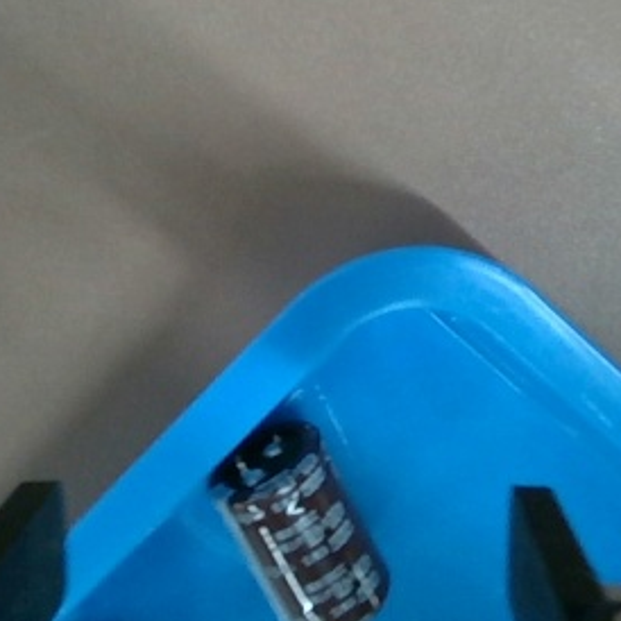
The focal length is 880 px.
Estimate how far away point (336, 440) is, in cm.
22.7
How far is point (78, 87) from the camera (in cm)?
19.9
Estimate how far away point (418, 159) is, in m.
0.209
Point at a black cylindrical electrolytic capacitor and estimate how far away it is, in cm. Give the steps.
Position in the image: (284, 506)
Edges: (251, 558), (352, 508)
Span in the image = √((352 − 251)² + (558 − 508)²) = 113 px
Physical span ≈ 2.6 cm
Depth = focal length × physical span ÷ span in the image = 880 × 2.6 ÷ 113 = 20.2 cm
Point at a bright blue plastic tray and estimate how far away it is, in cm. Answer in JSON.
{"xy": [452, 393], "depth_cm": 22.6}
